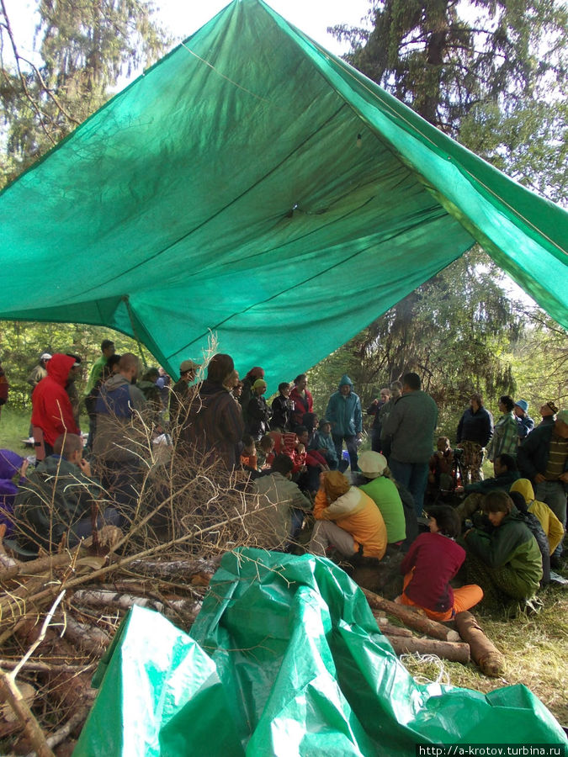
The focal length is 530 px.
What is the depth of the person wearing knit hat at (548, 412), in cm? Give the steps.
Endpoints: (548, 401), (548, 423)
Actual span: about 24.2 cm
Apparent span = 423 - 401 = 22 px
Distance = focal length * actual span / apparent span = 530 * 24.2 / 22 = 583.0 cm
